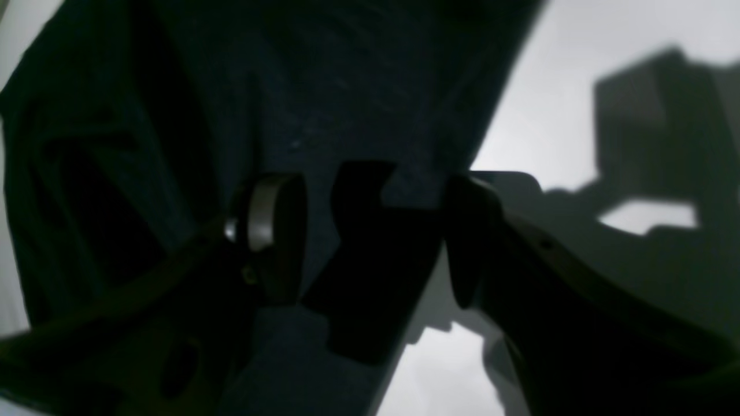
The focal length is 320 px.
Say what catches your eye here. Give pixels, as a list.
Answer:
- shirt (347, 86)

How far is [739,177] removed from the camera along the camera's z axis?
0.089 meters
